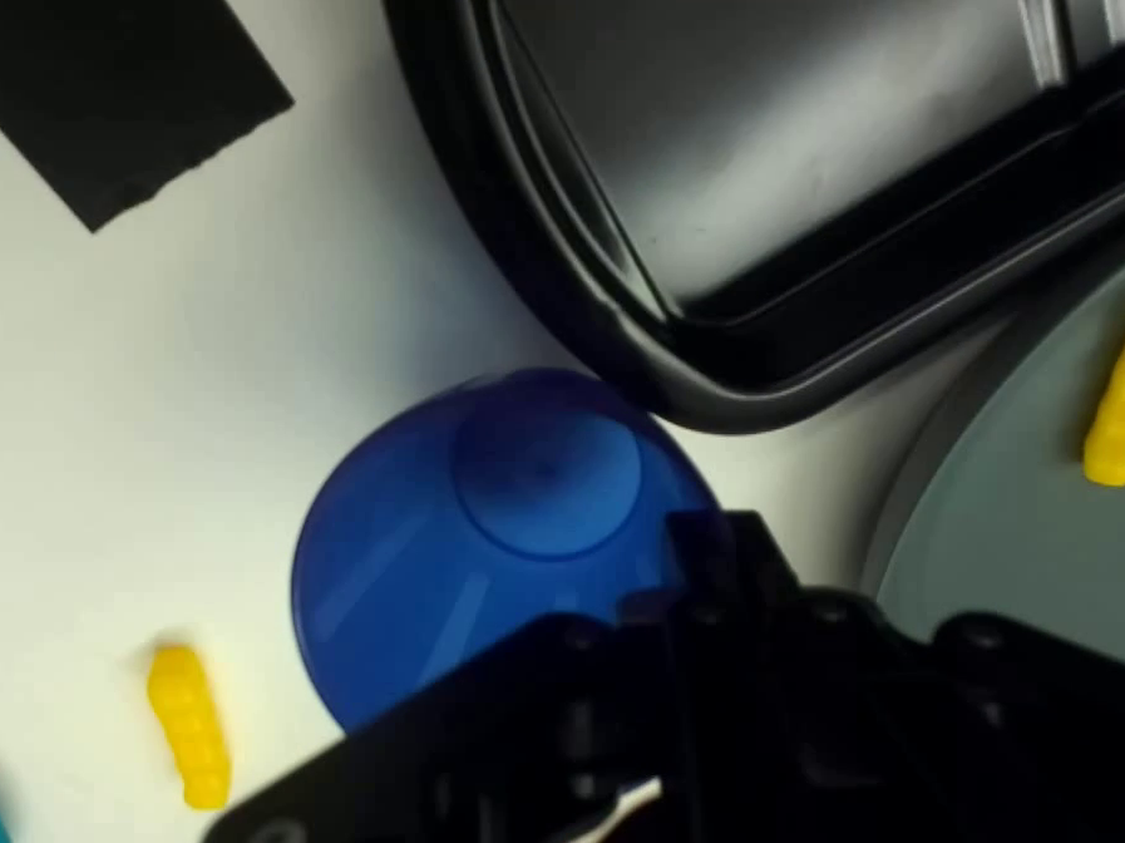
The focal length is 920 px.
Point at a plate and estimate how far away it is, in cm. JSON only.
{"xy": [1025, 541], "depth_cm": 28.1}
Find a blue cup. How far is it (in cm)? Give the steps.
Pixel: (485, 553)
Edge pixels: (292, 605), (676, 445)
Span in pixels = sqrt((676 - 292)^2 + (605 - 445)^2) = 416 px
Actual span ≈ 7.2 cm
Distance = focal length * actual span / span in pixels = 920 * 7.2 / 416 = 15.9 cm
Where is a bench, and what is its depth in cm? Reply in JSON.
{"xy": [110, 477], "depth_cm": 21.6}
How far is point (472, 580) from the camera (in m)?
0.17
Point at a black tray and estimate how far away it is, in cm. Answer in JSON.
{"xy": [812, 139], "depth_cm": 20.8}
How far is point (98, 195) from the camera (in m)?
0.19
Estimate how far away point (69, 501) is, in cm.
21.7
